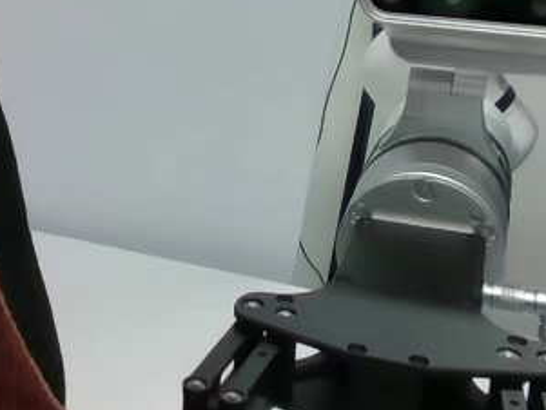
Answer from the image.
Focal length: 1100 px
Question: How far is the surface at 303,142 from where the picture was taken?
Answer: Somewhere near 83.4 cm.

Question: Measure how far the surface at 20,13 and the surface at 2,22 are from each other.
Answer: They're about 1.6 cm apart.

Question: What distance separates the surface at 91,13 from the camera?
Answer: The camera is 81.2 cm from the surface at 91,13.

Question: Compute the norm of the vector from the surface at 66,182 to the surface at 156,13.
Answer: The distance is about 14.8 cm.

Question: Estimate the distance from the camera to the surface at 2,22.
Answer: 81.5 cm.

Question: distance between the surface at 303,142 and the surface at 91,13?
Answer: About 18.7 cm.

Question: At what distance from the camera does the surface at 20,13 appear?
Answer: The surface at 20,13 sits about 81.3 cm away.

